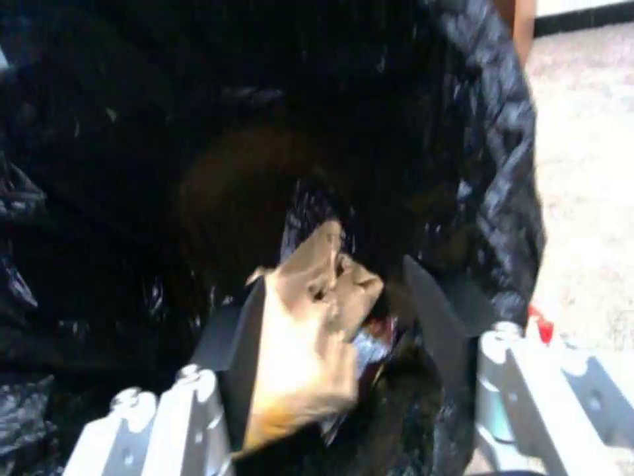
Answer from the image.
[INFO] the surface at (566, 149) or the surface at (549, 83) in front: surface at (566, 149)
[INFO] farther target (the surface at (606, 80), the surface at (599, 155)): surface at (606, 80)
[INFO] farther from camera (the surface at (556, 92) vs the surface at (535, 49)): surface at (535, 49)
